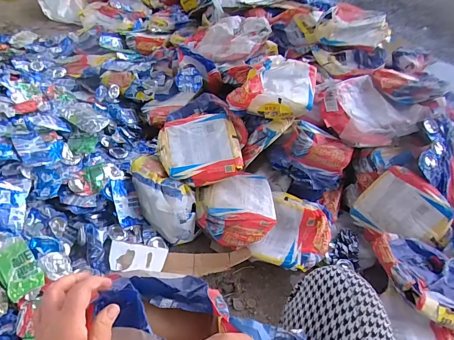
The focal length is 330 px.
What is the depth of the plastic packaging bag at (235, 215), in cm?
101.5
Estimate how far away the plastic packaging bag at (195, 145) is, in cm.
106.7
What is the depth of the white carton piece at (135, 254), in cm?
94.3
